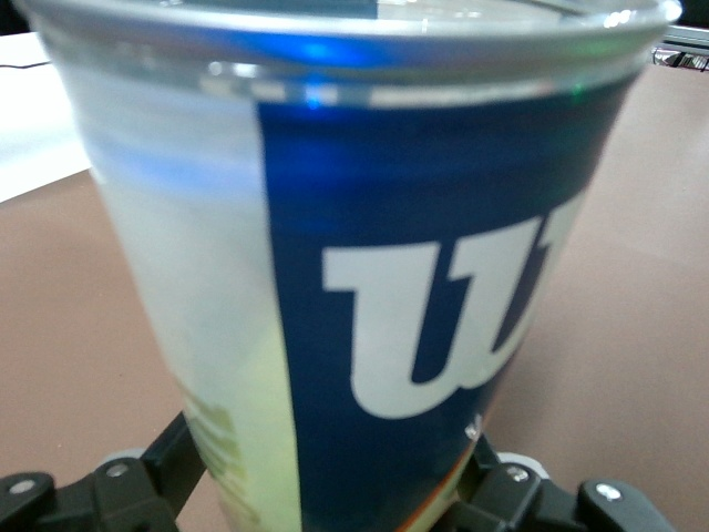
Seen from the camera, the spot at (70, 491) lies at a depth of 4 inches.
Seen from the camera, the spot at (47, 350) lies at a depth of 10 inches.
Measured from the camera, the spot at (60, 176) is 17 inches away.
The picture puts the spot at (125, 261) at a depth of 13 inches.
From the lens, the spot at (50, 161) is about 18 inches away.
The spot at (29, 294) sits 12 inches from the camera.
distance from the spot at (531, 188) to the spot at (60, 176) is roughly 20 inches
